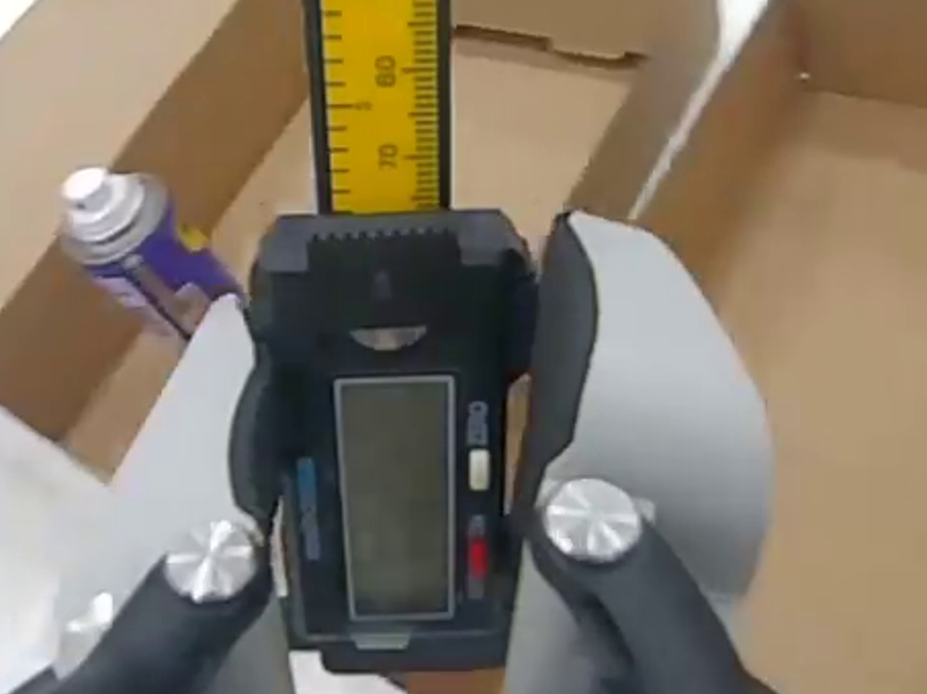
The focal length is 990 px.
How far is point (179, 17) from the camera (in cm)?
52.2
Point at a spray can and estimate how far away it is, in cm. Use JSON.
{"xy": [121, 228], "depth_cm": 37.4}
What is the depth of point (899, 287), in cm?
36.3
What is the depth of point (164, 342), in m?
0.47
